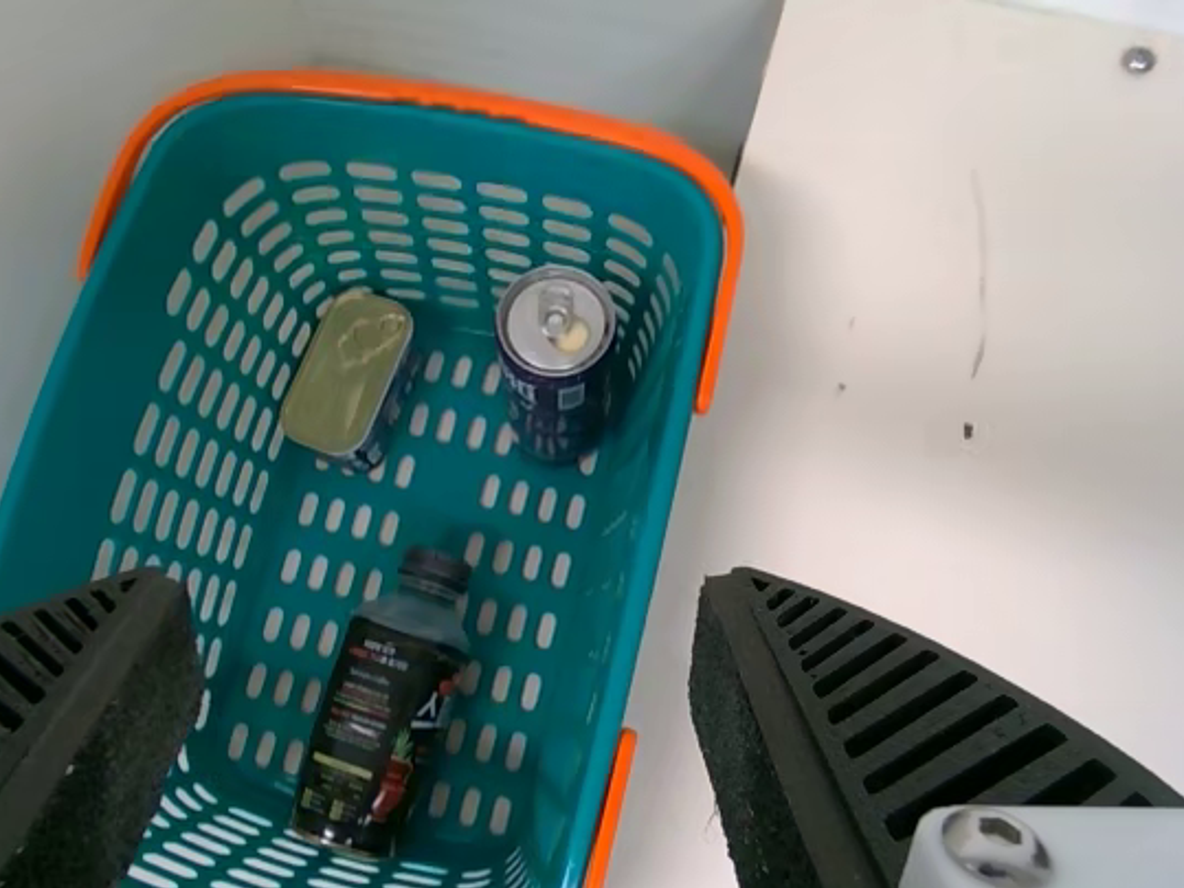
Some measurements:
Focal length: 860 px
Input: Splitting the image down the middle, would the right piece hold less or more of the flat tin at pixel (350,379) than the left piece?
Output: less
Input: To centre the coffee bottle at pixel (381,715), which direction would be counterproductive to pan, left or right?
Output: right
Input: Is a right pan the correct fix for the coffee bottle at pixel (381,715) being off-centre?
Output: no
